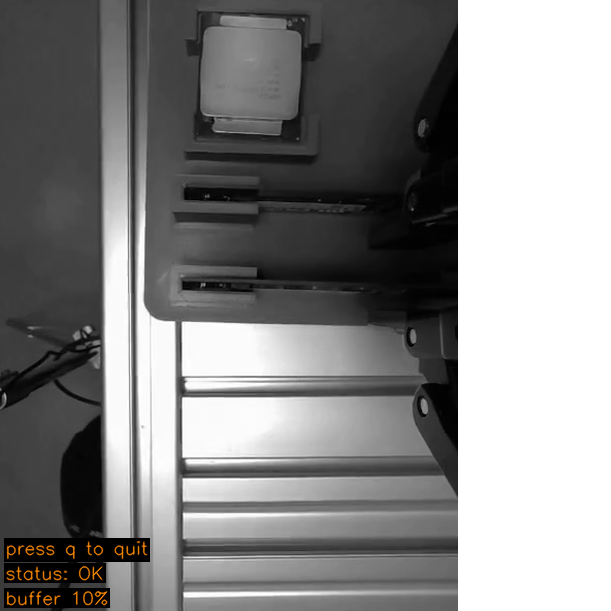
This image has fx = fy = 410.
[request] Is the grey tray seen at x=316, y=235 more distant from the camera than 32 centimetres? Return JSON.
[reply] {"answer": false}
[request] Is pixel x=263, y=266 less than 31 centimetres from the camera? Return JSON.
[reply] {"answer": true}
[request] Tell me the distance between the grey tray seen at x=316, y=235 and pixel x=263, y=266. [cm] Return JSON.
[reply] {"answer_cm": 2.7}
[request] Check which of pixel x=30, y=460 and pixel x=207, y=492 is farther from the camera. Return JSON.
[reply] {"answer": "pixel x=30, y=460"}
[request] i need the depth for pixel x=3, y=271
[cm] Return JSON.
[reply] {"answer_cm": 104.0}
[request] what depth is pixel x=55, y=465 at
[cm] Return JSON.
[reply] {"answer_cm": 105.4}
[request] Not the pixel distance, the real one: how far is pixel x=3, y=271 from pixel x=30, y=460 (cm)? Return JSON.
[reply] {"answer_cm": 49.9}
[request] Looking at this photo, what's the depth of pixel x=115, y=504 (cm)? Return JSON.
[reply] {"answer_cm": 19.6}
